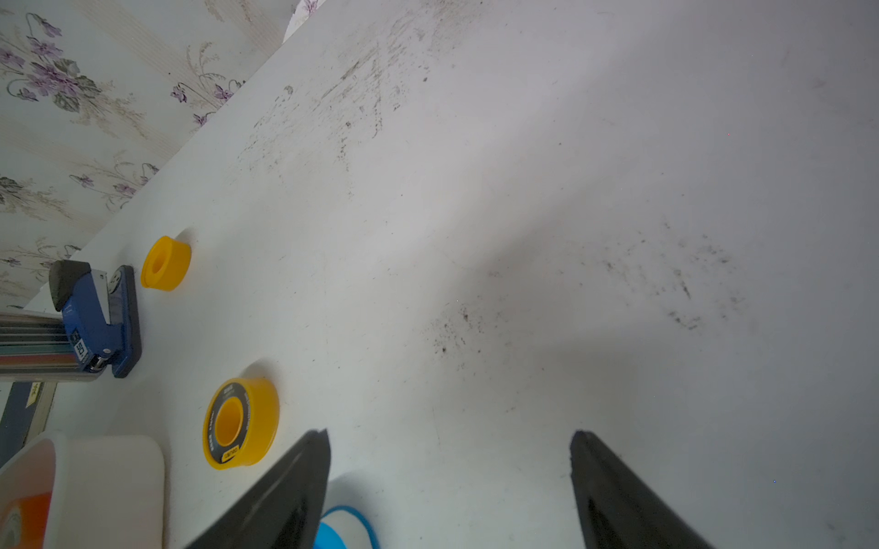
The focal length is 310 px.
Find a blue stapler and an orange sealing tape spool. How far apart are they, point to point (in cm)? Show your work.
Blue stapler: at (96, 302), depth ≈ 34.2 cm
Orange sealing tape spool: at (166, 264), depth ≈ 32.6 cm
Gap across the image ≈ 10.1 cm
Depth gap = 34.2 - 32.6 = 1.6 cm
Straight-line distance = √(gap across the image² + depth gap²) = √(10.1² + 1.6²) = 10.2 cm
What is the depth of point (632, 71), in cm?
17.7
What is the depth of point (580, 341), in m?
0.149
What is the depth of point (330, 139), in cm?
29.0
